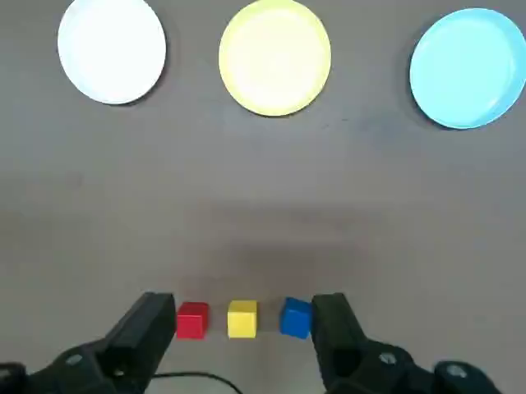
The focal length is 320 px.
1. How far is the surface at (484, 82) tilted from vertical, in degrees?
89 deg
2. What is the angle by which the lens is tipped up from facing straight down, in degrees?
9 deg
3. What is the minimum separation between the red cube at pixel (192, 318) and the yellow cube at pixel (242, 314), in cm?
4.0 cm
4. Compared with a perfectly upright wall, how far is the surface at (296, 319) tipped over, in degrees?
88 deg
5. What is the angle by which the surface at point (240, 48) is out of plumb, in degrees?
80 deg
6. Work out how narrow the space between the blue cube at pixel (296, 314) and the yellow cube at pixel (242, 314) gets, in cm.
4.1 cm
